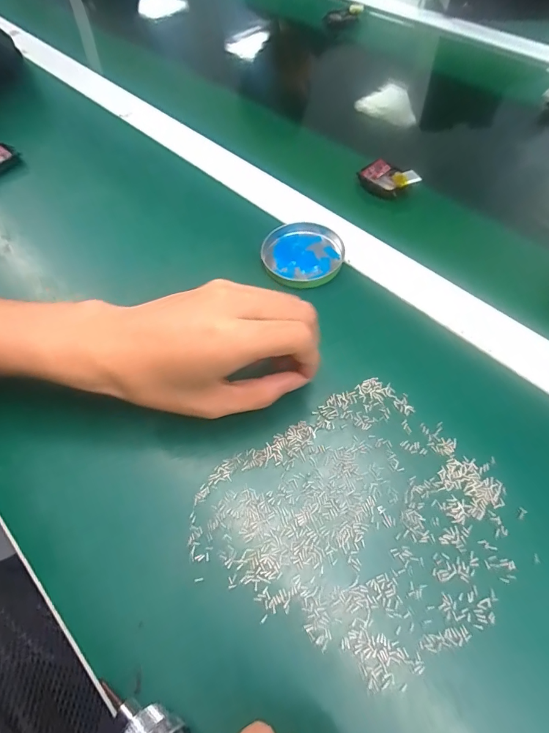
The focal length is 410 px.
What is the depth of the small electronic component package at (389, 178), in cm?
39.4
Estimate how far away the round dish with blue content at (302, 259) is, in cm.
33.5
